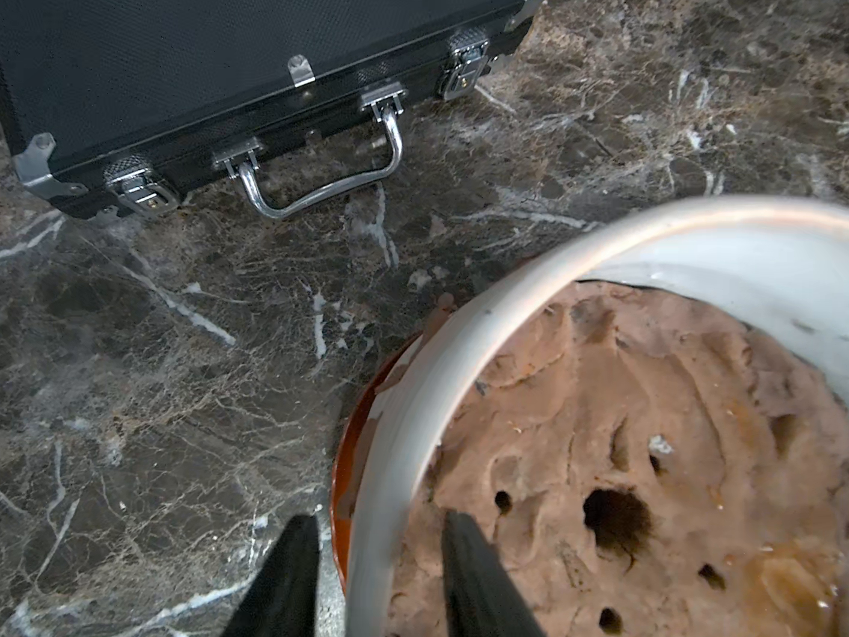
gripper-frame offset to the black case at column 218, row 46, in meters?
Left by 0.085 m, up by 0.105 m and forward by 0.185 m

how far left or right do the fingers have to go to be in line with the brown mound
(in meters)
Right by 0.078 m

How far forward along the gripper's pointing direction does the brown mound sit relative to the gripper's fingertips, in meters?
~0.032 m

